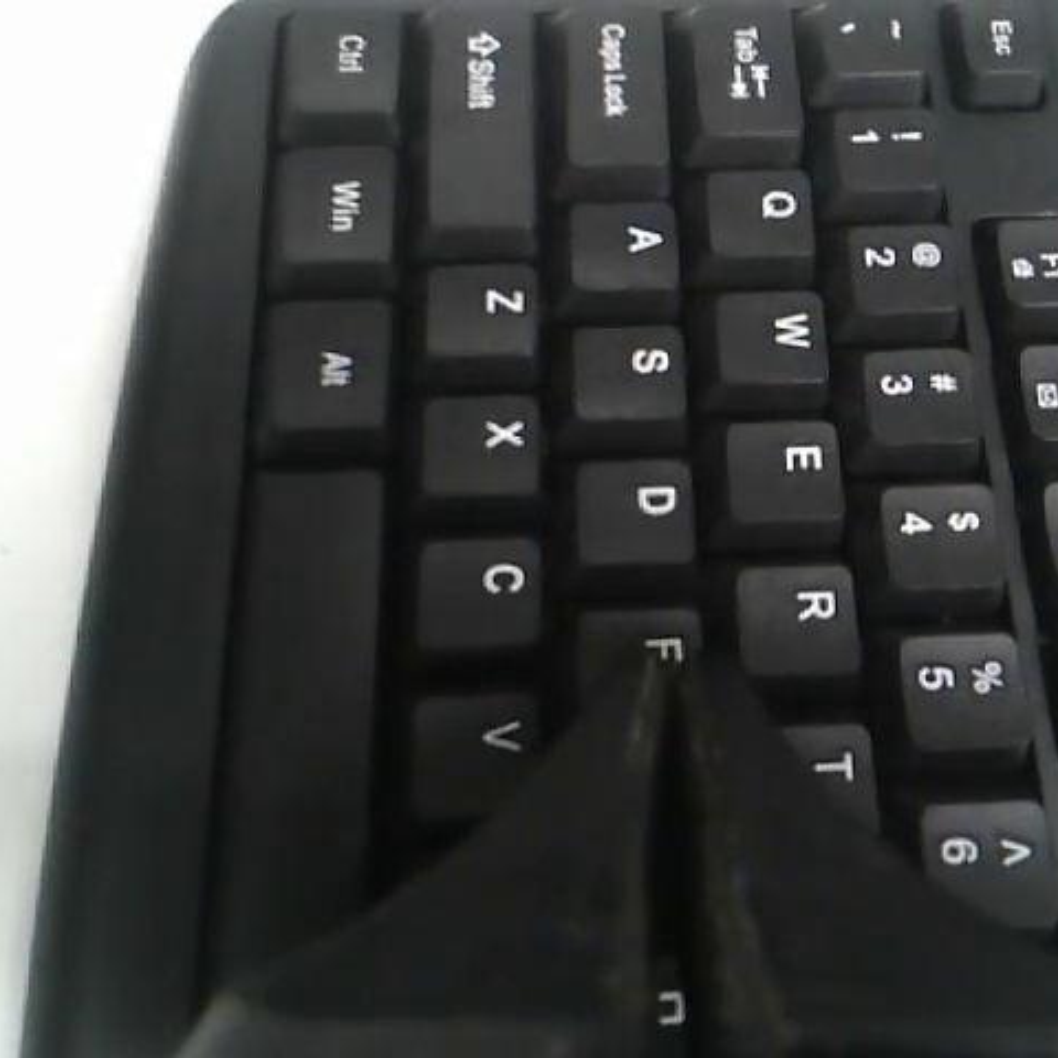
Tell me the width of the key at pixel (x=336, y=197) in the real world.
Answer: ~1.6 cm
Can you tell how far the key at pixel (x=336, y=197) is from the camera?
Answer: ~14.9 cm
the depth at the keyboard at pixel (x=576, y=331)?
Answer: ~14.3 cm
